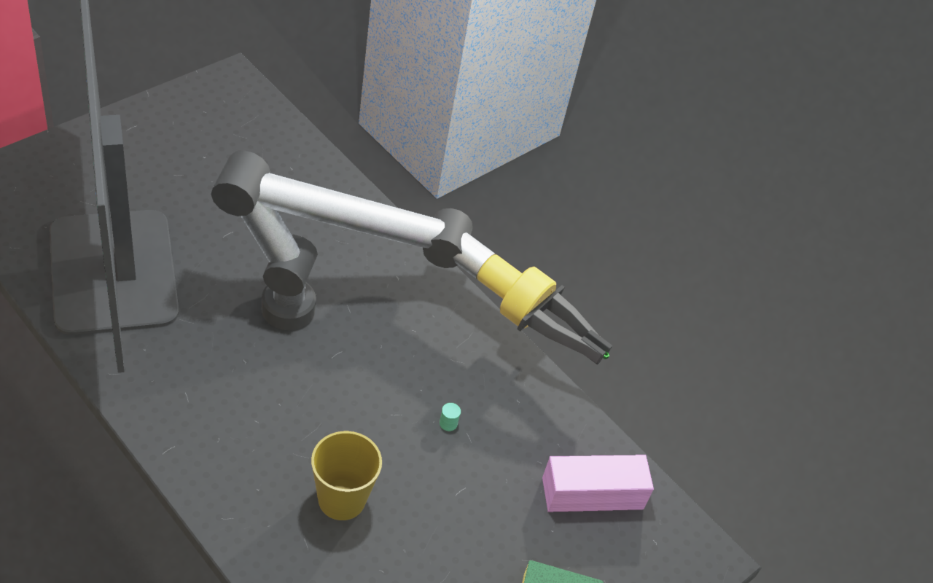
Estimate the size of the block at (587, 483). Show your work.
Real span ≈ 14.3 cm
Endpoints: (543, 484), (652, 482)
Span in the image = √((652 − 543)² + (484 − 482)²) = 109 px
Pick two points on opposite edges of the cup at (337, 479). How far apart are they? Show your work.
Real span ≈ 10.9 cm
Endpoints: (323, 512), (359, 433)
Span in the image = √((359 − 323)² + (512 − 433)²) = 87 px
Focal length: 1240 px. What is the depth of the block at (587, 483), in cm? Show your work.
Depth = focal length × real span ÷ span in the image = 1240 × 14.3 ÷ 109 = 162.7 cm
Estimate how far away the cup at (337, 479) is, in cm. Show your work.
Depth = focal length × real span ÷ span in the image = 1240 × 10.9 ÷ 87 = 155.4 cm
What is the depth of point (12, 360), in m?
2.426
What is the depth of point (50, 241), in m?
1.815
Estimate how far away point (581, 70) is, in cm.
323.7
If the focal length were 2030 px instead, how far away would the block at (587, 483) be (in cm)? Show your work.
Depth = focal length × real span ÷ span in the image = 2030 × 14.3 ÷ 109 = 266.3 cm
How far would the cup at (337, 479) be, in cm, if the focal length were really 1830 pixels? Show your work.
Depth = focal length × real span ÷ span in the image = 1830 × 10.9 ÷ 87 = 229.3 cm
